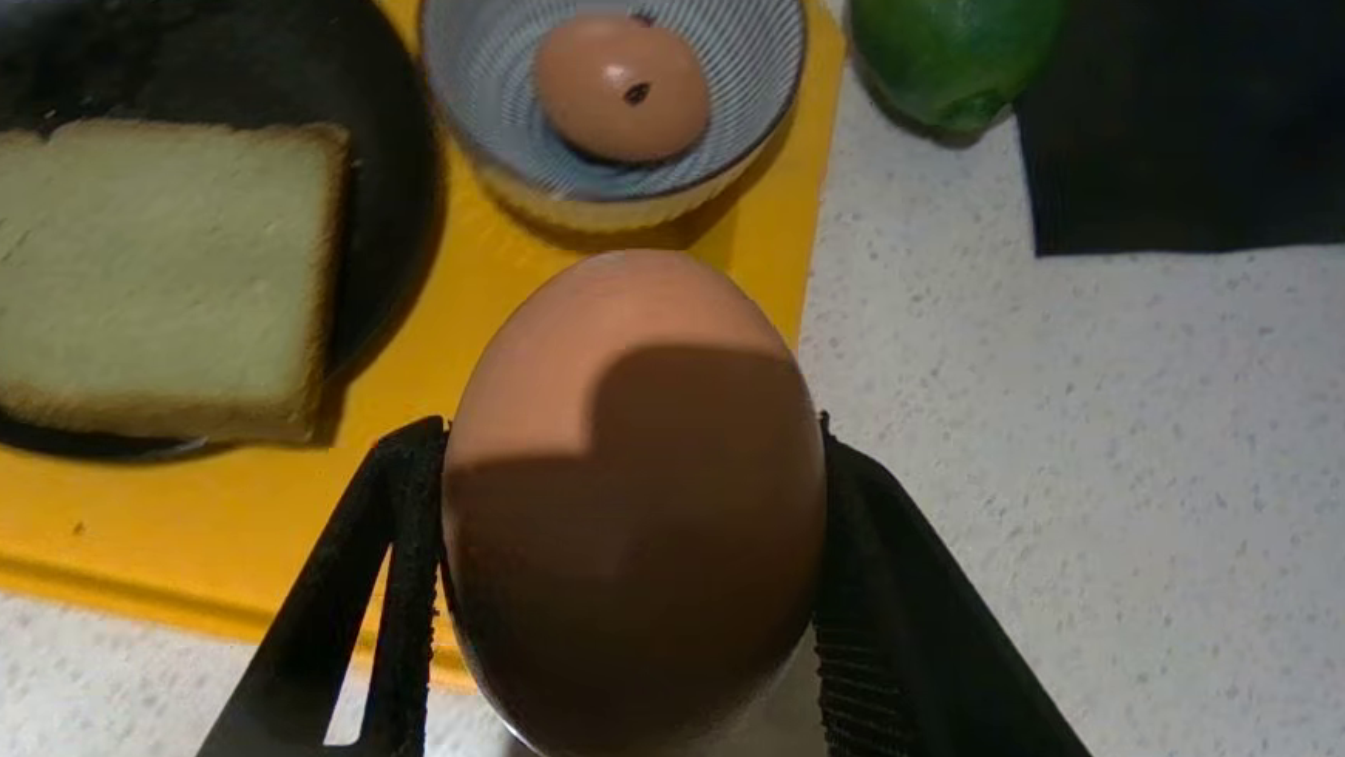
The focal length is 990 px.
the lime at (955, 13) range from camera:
31 centimeters.
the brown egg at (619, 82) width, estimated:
5 centimeters.
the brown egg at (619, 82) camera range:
31 centimeters.
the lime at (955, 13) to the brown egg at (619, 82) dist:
11 centimeters.
